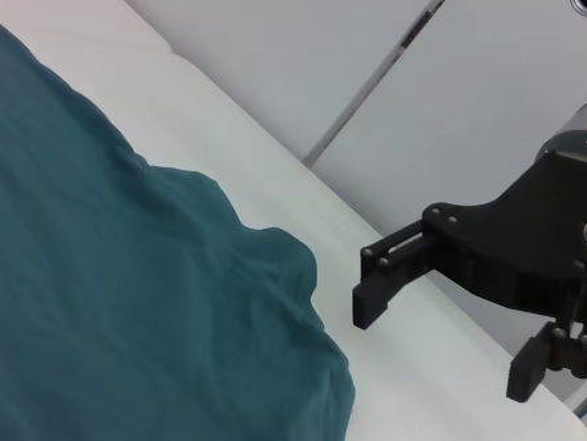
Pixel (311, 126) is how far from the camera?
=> approximately 33 in
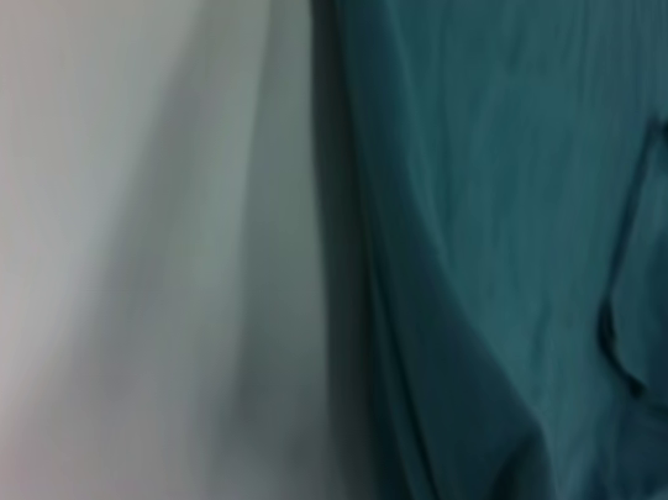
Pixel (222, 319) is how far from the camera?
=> approximately 9 in
